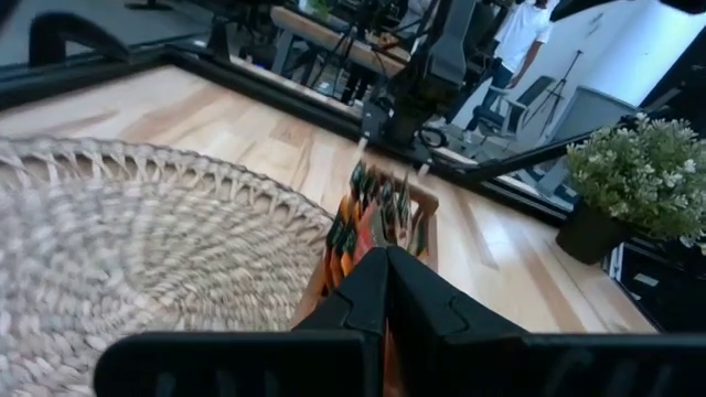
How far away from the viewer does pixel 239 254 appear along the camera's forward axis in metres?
0.256

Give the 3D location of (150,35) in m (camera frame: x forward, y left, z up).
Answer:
(3.061, 1.766, 1.437)

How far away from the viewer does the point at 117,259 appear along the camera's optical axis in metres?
0.210

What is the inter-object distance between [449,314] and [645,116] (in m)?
0.570

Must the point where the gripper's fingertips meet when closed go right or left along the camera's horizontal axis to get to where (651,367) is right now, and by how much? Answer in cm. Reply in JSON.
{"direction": "right", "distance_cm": 2.0}

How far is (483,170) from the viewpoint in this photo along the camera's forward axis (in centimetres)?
59.1

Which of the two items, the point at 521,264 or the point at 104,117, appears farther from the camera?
the point at 521,264

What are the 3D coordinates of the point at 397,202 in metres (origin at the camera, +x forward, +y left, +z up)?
(0.275, -0.033, 0.000)

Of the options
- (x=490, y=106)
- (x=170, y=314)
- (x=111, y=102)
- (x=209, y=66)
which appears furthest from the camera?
(x=490, y=106)

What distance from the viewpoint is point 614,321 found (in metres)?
0.420

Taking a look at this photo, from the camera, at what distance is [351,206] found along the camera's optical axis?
234 mm

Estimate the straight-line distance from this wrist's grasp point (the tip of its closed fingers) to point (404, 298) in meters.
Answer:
0.030

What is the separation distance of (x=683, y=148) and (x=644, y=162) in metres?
0.042

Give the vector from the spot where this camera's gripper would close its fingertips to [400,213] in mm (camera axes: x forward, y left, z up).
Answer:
(161, -25, 10)

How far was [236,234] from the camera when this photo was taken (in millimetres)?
272

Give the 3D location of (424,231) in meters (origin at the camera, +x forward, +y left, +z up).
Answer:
(0.298, -0.058, -0.024)

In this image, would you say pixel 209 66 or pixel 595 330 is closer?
pixel 595 330

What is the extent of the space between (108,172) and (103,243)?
79 millimetres

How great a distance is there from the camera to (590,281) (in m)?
0.491

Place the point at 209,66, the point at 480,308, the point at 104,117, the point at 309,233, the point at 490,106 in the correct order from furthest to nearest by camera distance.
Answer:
the point at 490,106 > the point at 209,66 > the point at 104,117 > the point at 309,233 > the point at 480,308

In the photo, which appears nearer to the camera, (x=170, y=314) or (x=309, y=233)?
(x=170, y=314)

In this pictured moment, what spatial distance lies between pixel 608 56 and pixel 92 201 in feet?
13.653

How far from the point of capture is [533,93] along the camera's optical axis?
372.7 centimetres

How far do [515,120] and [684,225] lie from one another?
364.8 cm

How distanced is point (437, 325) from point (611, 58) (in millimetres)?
4130

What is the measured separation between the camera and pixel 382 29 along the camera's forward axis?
2.104 meters

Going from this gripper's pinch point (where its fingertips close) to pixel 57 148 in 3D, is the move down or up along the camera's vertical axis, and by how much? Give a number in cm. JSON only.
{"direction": "up", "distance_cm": 6.0}
